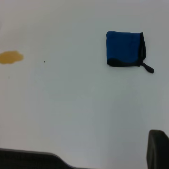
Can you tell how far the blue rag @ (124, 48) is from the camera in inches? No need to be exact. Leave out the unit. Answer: 23
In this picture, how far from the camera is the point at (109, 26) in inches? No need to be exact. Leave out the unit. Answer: 26
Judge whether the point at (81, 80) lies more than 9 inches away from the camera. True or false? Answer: True
